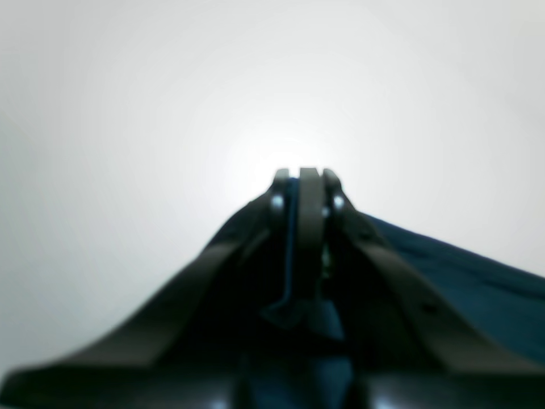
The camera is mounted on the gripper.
Looking through the camera, the spot at pixel 121,224 is about one hundred sixty-nine millimetres away.
The z-distance from the camera to the spot at pixel 422,326 is fifty-four millimetres.
Of the spot at pixel 519,29 and the spot at pixel 11,358, the one sitting further away is the spot at pixel 519,29.
The distance from the spot at pixel 422,326 to the spot at pixel 11,358 is one hundred seventy-nine millimetres.
